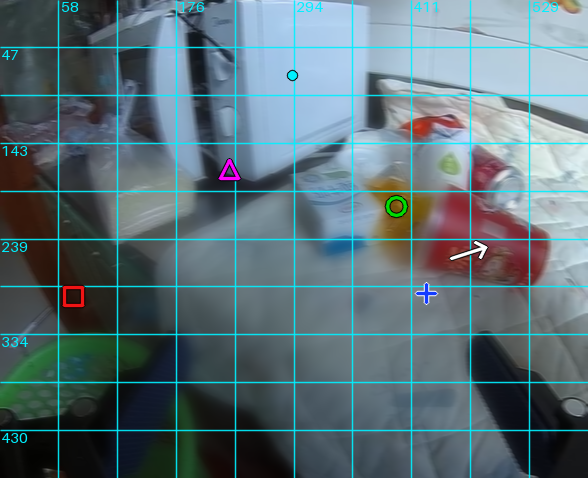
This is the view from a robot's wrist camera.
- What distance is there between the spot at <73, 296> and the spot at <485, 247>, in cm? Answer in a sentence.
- The distance of the spot at <73, 296> from the spot at <485, 247> is about 126.3 cm.
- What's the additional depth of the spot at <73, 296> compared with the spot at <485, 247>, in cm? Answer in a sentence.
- Measured from the camera, the spot at <73, 296> sits behind the spot at <485, 247> by 79.8 cm.
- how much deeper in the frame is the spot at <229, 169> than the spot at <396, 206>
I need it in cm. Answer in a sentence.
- The additional distance from the camera to the spot at <229, 169>, beyond the spot at <396, 206>, is 17.4 cm.
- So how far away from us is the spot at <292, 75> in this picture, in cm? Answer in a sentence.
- The camera is separated from the spot at <292, 75> by 43.1 cm.
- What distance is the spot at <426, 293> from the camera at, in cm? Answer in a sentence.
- The spot at <426, 293> lies at roughly 27.9 cm from the camera.
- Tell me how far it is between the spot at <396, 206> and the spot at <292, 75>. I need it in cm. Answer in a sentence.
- The distance of the spot at <396, 206> from the spot at <292, 75> is about 24.8 cm.
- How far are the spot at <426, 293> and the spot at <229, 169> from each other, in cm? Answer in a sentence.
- The distance from the spot at <426, 293> to the spot at <229, 169> is 32.5 cm.
